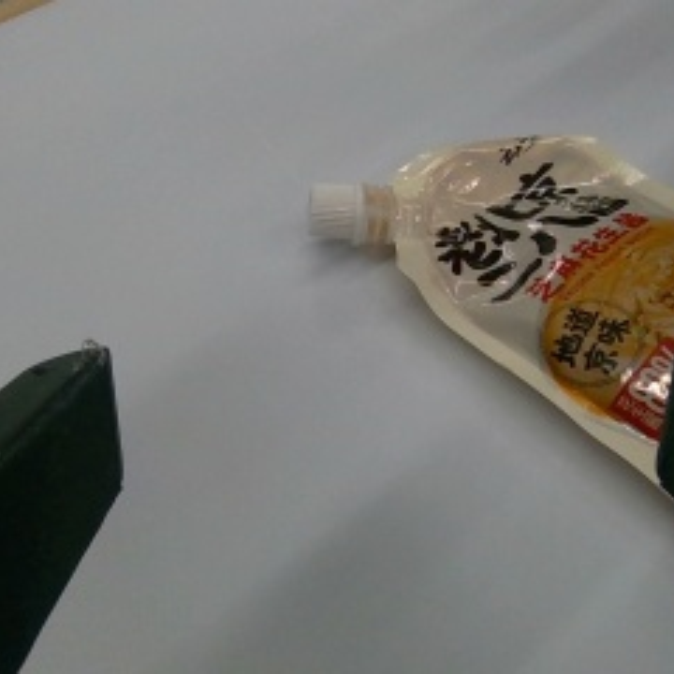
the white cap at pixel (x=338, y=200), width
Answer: Around 17 mm.
